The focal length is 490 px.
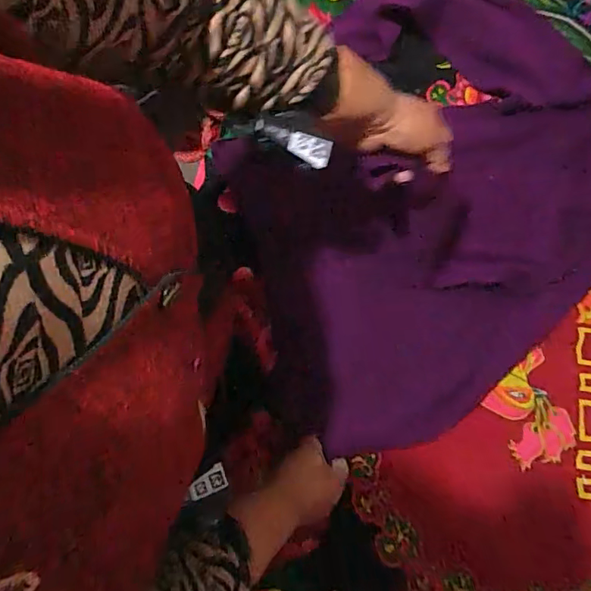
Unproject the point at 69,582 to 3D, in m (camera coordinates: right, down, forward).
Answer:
(-0.087, 0.108, 0.193)

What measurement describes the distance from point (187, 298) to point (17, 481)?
0.414 feet

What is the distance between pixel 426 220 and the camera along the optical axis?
663 mm

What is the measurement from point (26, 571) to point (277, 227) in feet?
1.78

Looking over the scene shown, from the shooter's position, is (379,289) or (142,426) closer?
(142,426)

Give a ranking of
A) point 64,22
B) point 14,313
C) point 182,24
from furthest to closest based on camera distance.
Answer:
point 182,24 > point 64,22 > point 14,313

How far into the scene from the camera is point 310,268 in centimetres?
68.9

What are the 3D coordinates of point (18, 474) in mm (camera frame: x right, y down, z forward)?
(-101, 64, 178)

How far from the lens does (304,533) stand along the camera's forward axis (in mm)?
645

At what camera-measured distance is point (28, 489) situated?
182 mm

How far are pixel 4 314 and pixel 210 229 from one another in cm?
52.5

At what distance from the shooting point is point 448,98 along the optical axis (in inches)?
27.93

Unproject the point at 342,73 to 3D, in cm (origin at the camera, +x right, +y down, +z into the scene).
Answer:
(3.9, -18.8, 39.3)

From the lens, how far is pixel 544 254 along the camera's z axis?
27.89 inches

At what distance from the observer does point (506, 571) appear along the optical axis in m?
0.67

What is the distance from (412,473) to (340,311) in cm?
22.6

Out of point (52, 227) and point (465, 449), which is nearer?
point (52, 227)

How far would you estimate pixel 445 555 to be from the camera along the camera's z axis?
654 millimetres

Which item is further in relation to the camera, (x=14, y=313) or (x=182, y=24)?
(x=182, y=24)

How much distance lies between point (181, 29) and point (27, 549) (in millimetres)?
291

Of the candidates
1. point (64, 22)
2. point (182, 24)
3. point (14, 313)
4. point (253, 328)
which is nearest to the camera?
point (14, 313)

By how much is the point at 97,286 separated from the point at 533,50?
77.3 centimetres

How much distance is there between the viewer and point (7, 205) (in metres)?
0.17
